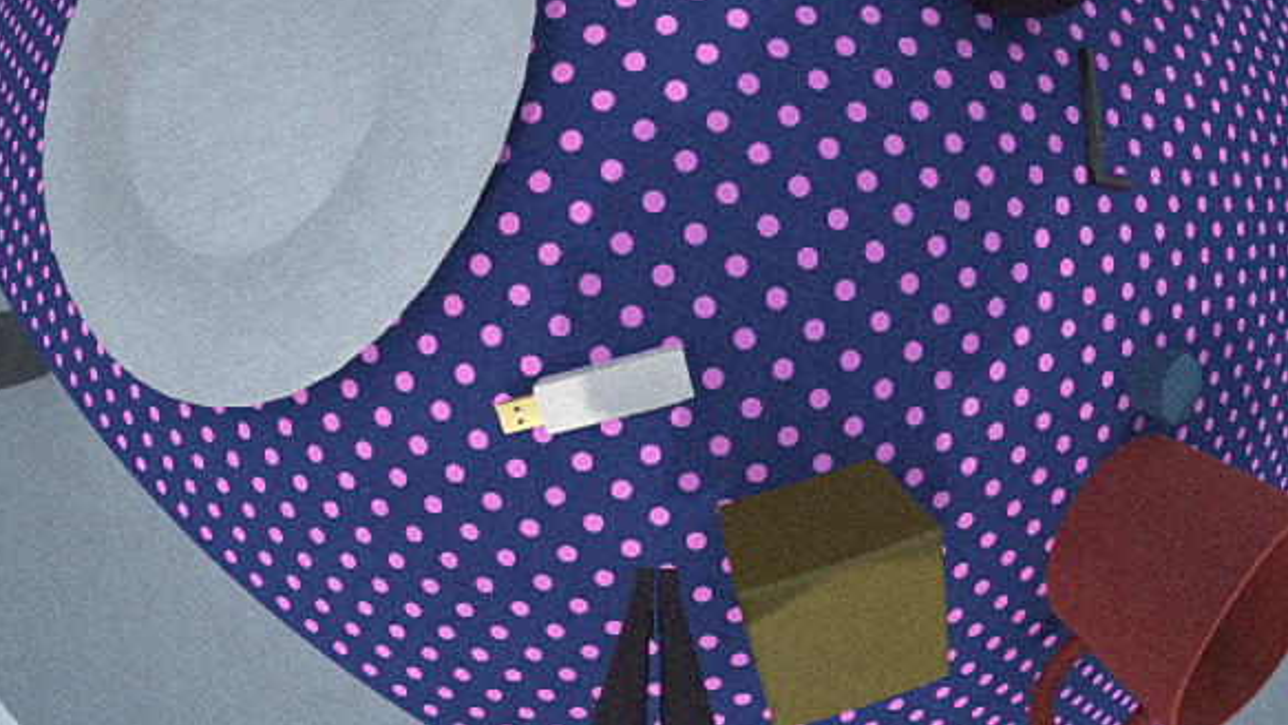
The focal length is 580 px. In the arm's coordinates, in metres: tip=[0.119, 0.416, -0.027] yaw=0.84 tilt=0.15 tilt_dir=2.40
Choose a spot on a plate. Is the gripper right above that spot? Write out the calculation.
Plate: pixel (286, 98)
Where the gripper would land: (656, 528)
Offset right in the picture ~ -0.115 m
Offset up in the picture ~ 0.132 m
Picture right, in the arm's axes = (cos(yaw), sin(yaw)) = (cos(0.84), sin(0.84)) = (0.667, 0.745)
Picture up, in the arm's axes = (-sin(yaw), cos(yaw)) = (-0.745, 0.667)
Move = offset right * picture right + offset up * picture up = -0.115 * (0.667, 0.745) + 0.132 * (-0.745, 0.667) = (-0.175, 0.002) m
New position = tip + move = (0.119, 0.416) + (-0.175, 0.002) = (-0.056, 0.418) m
Length of the move = sqrt((-0.175)**2 + 0.002**2) = 0.175 m
Lined up (within 0.02 m)? 0.175 >= 0.02, so no
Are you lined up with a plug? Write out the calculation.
Plug: pixel (602, 392)
Where the gripper would land: (656, 528)
Offset right in the picture ~ -0.015 m
Offset up in the picture ~ 0.045 m
Picture right, in the arm's axes = (cos(yaw), sin(yaw)) = (cos(0.84), sin(0.84)) = (0.667, 0.745)
Picture up, in the arm's axes = (-sin(yaw), cos(yaw)) = (-0.745, 0.667)
Move = offset right * picture right + offset up * picture up = -0.015 * (0.667, 0.745) + 0.045 * (-0.745, 0.667) = (-0.044, 0.019) m
New position = tip + move = (0.119, 0.416) + (-0.044, 0.019) = (0.075, 0.435) m
Length of the move = sqrt((-0.044)**2 + 0.019**2) = 0.048 m
Lined up (within 0.02 m)? 0.048 >= 0.02, so no
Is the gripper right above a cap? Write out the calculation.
Cap: pixel (1163, 383)
Where the gripper would land: (656, 528)
Offset right in the picture ~ 0.165 m
Offset up in the picture ~ 0.048 m
Picture right, in the arm's axes = (cos(yaw), sin(yaw)) = (cos(0.84), sin(0.84)) = (0.667, 0.745)
Picture up, in the arm's axes = (-sin(yaw), cos(yaw)) = (-0.745, 0.667)
Move = offset right * picture right + offset up * picture up = 0.165 * (0.667, 0.745) + 0.048 * (-0.745, 0.667) = (0.074, 0.155) m
New position = tip + move = (0.119, 0.416) + (0.074, 0.155) = (0.193, 0.571) m
Length of the move = sqrt(0.074**2 + 0.155**2) = 0.172 m
Lined up (within 0.02 m)? 0.172 >= 0.02, so no
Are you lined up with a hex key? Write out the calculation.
Hex key: pixel (1096, 129)
Where the gripper would land: (656, 528)
Offset right in the picture ~ 0.139 m
Offset up in the picture ~ 0.128 m
Picture right, in the arm's axes = (cos(yaw), sin(yaw)) = (cos(0.84), sin(0.84)) = (0.667, 0.745)
Picture up, in the arm's axes = (-sin(yaw), cos(yaw)) = (-0.745, 0.667)
Move = offset right * picture right + offset up * picture up = 0.139 * (0.667, 0.745) + 0.128 * (-0.745, 0.667) = (-0.003, 0.189) m
New position = tip + move = (0.119, 0.416) + (-0.003, 0.189) = (0.116, 0.605) m
Length of the move = sqrt((-0.003)**2 + 0.189**2) = 0.189 m
Lined up (within 0.02 m)? 0.189 >= 0.02, so no
